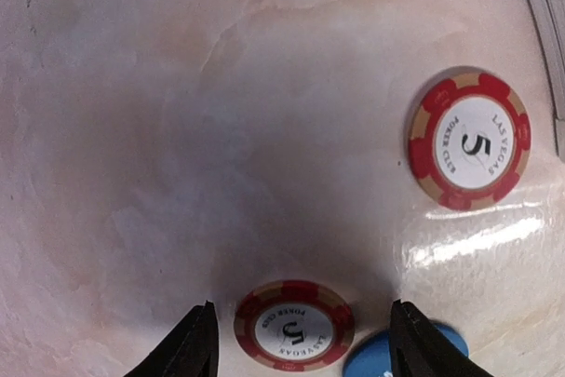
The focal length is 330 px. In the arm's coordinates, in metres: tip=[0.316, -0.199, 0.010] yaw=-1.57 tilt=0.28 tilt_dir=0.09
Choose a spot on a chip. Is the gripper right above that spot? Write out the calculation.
Chip: pixel (292, 325)
Spot straight below the gripper: (303, 316)
Error right in the image ≈ -0.003 m
Error up in the image ≈ -0.003 m
Image right, in the arm's axes = (cos(yaw), sin(yaw)) = (cos(-1.57), sin(-1.57)) = (0.001, -1.000)
Image up, in the arm's axes = (-sin(yaw), cos(yaw)) = (1.000, 0.001)
Move = error right × image right + error up × image up = -0.003 × (0.001, -1.000) + (-0.003) × (1.000, 0.001) = (-0.003, 0.003) m
Goal = tip + move = (0.316, -0.199) + (-0.003, 0.003) = (0.313, -0.196) m
Distance to move = √((-0.003)² + 0.003²) = 0.004 m
Lined up (within 0.02 m)? 0.004 < 0.02, so yes
